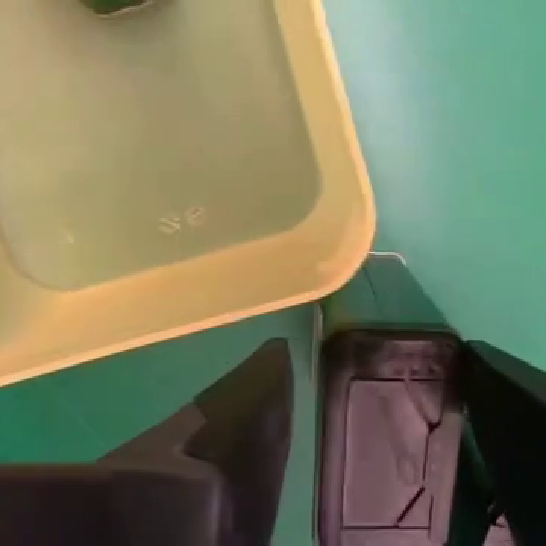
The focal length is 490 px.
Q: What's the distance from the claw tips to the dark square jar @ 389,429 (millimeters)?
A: Approximately 15 mm.
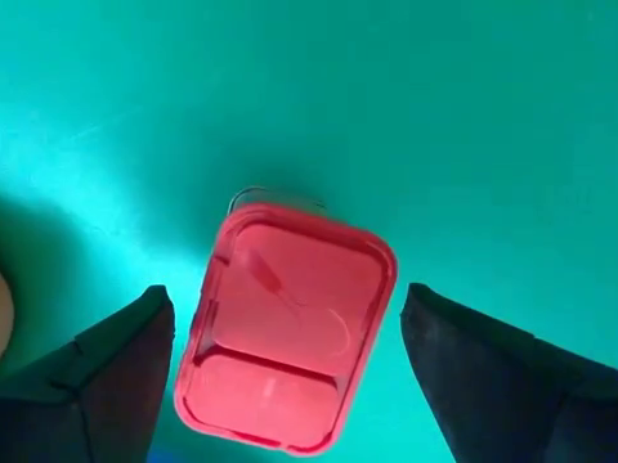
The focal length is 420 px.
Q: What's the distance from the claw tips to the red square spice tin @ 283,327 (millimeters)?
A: Approximately 5 mm.
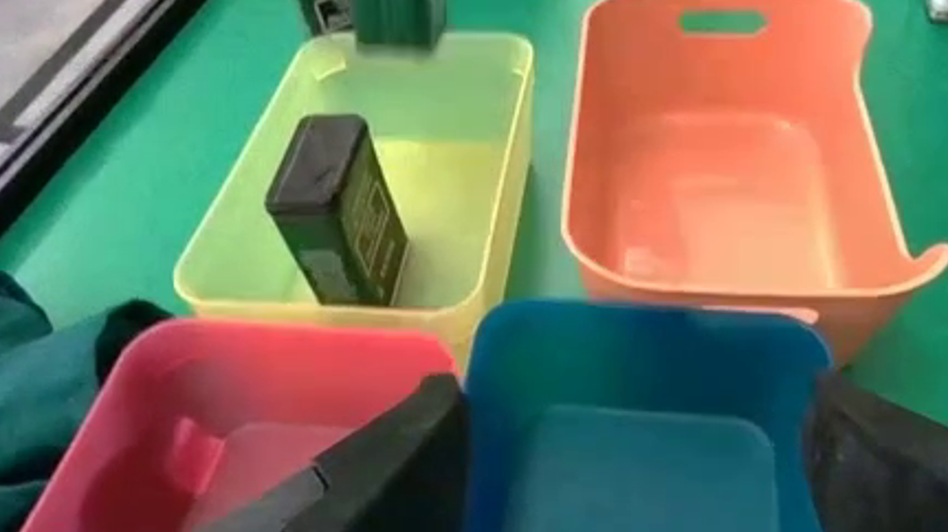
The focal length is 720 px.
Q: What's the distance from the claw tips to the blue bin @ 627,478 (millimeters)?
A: Approximately 191 mm.
